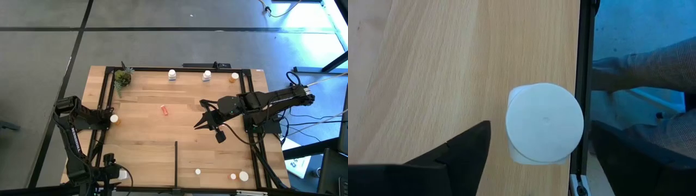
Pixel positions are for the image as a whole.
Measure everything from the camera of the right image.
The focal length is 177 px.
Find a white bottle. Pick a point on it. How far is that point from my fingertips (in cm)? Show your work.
Where the fingertips would meet: pixel (539, 130), depth ≈ 11.0 cm
White bottle: pixel (544, 123), depth ≈ 8.5 cm
Forward = object depth − fingertip depth = 8.5 − 11.0 = -2.5 cm
Right of the fingertips ≈ 0.0 cm
Down from the fingertips ≈ -0.8 cm
Distance = √(forward² + right² + down²) = √((-2.5)² + 0.0² + (-0.8)²) = 2.6 cm
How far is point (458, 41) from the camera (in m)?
0.181
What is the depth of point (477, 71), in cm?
17.8
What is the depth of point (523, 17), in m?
0.192
